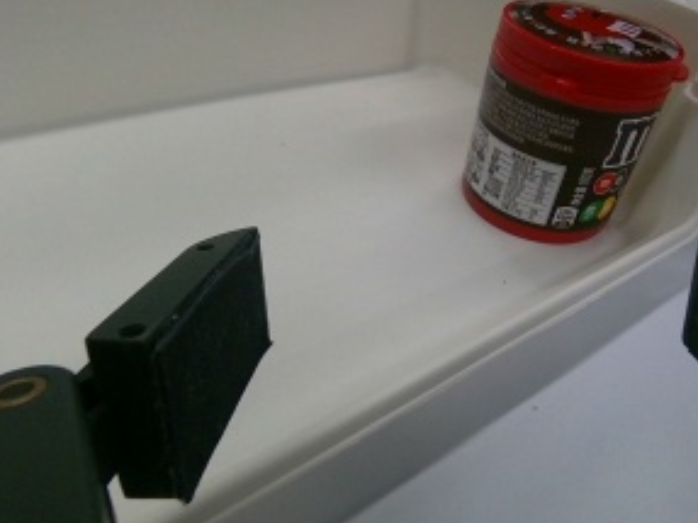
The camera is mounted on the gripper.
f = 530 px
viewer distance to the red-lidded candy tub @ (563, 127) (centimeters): 18
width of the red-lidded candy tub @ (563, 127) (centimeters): 6
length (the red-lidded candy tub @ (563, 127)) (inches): 3
